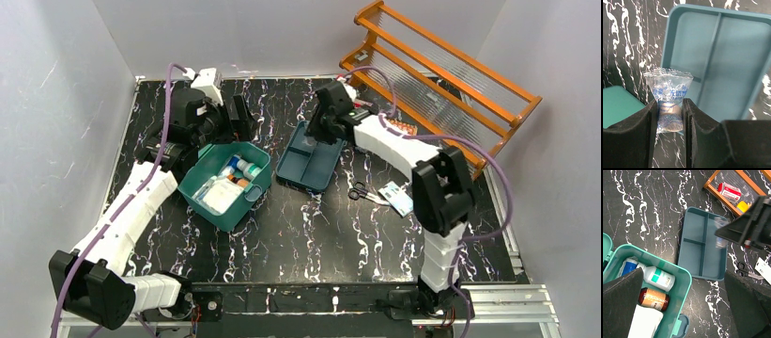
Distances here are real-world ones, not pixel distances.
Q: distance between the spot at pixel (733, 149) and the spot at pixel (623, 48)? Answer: about 0.326 m
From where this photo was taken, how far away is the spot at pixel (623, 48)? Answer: about 0.303 m
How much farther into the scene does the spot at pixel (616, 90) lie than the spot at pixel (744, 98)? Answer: about 0.091 m
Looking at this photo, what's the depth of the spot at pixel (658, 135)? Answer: about 0.323 m
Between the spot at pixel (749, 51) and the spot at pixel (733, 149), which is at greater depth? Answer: the spot at pixel (749, 51)
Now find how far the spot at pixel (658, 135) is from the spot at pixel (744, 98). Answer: about 0.212 m
